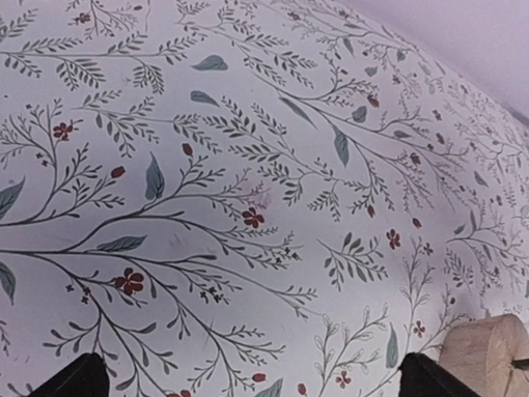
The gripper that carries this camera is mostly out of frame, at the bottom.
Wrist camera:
<question>Lateral shift needed to align the end effector with the stump @ column 479, row 351?
(a) left 17.6 cm
(b) right 17.6 cm</question>
<answer>b</answer>
<question>How far forward must the end effector still travel before its fingertips come level with the stump @ column 479, row 351?
(a) 4.3 cm
(b) 8.5 cm
(c) 16.6 cm</question>
<answer>b</answer>
